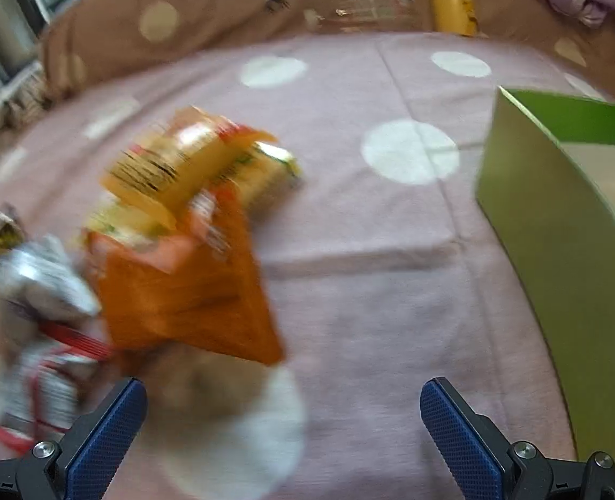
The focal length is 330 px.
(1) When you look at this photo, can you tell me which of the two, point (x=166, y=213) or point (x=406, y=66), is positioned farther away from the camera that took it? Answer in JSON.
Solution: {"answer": "point (x=406, y=66)"}
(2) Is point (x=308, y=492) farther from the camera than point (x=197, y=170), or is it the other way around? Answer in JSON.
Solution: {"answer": "point (x=197, y=170)"}
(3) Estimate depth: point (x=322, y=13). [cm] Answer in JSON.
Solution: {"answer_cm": 39.7}
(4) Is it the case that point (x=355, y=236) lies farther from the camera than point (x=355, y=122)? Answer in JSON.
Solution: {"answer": false}
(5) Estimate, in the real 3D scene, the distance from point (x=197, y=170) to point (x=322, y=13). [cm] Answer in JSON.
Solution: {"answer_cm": 39.4}
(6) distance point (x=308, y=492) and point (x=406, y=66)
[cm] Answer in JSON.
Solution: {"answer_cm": 35.3}
